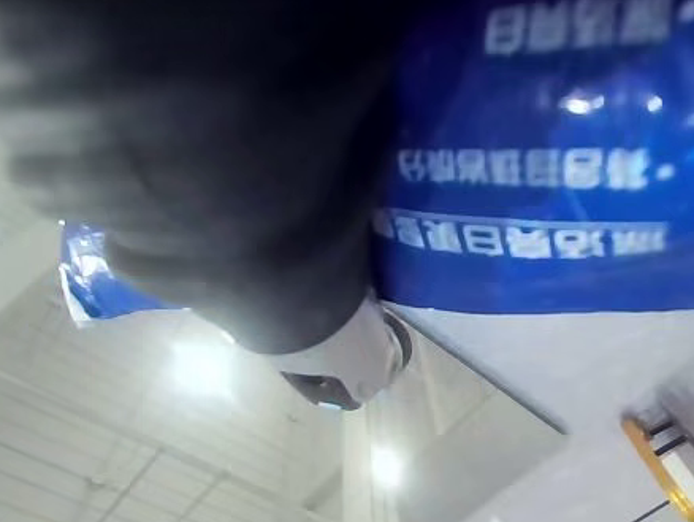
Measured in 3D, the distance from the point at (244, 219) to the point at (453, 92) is 5.8cm.
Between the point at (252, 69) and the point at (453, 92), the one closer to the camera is the point at (252, 69).
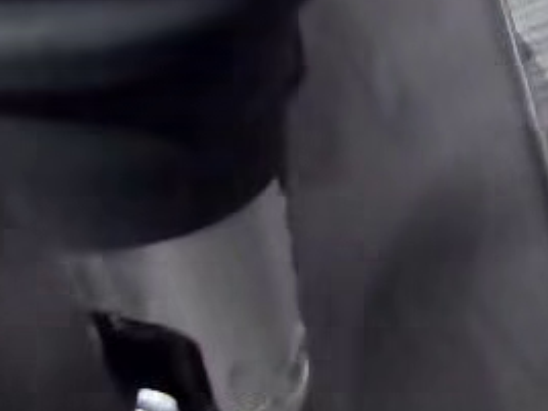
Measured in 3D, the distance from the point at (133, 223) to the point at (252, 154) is 1.5cm.
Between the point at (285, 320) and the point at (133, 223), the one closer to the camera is the point at (133, 223).
